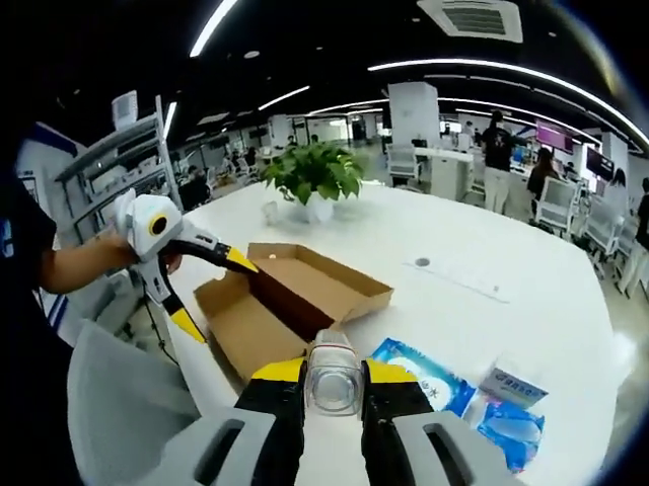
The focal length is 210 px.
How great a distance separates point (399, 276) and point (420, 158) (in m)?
3.22

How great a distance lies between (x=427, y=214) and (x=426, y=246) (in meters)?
0.27

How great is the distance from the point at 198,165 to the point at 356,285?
6.29m

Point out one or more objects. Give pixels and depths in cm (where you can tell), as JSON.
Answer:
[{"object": "potted plant", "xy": [312, 177], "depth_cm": 68.2}, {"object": "box", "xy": [294, 294], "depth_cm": 35.8}, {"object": "clear plastic bottle", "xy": [335, 381]}, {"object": "smaller pale packet", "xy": [512, 387]}]

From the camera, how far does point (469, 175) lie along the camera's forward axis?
2569 mm

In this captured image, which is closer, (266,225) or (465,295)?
(465,295)

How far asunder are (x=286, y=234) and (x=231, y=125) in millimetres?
5972

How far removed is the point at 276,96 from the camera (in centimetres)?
423.3

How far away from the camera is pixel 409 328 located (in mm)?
372

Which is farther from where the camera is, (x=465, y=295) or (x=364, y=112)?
(x=364, y=112)

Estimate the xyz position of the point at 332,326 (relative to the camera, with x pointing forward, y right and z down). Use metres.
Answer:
(0.291, -0.003, 0.093)

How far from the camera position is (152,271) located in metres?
0.19

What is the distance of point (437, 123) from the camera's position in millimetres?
4005

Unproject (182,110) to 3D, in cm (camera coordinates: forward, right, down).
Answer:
(307.5, -350.4, -345.2)

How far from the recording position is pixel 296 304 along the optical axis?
0.37 meters

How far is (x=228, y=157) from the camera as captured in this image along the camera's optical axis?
5012 millimetres

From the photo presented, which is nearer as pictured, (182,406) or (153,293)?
(153,293)

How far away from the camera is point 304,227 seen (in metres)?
0.80
